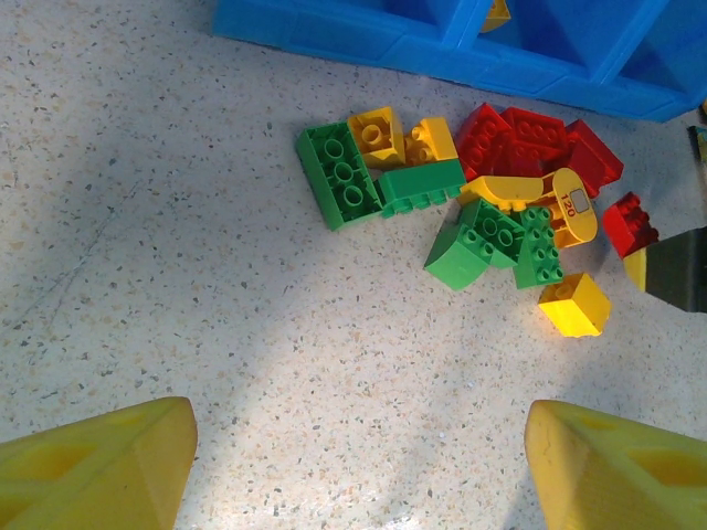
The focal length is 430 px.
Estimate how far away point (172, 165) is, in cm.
24.5
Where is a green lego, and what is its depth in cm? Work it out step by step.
Position in the image: (329, 155)
Opposite edges: (318, 127), (357, 220)
Apparent span = √((357 − 318)² + (220 − 127)²) = 101 px
Real span ≈ 6.3 cm
Distance = focal length × real span / apparent span = 430 × 6.3 / 101 = 26.8 cm
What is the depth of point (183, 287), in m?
0.23
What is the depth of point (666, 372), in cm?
40.4
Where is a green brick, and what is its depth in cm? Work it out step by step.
Position in the image: (538, 267)
Opposite edges: (527, 209), (541, 285)
Apparent span = √((541 − 527)² + (285 − 209)²) = 77 px
Real span ≈ 6.0 cm
Distance = focal length × real span / apparent span = 430 × 6.0 / 77 = 33.5 cm
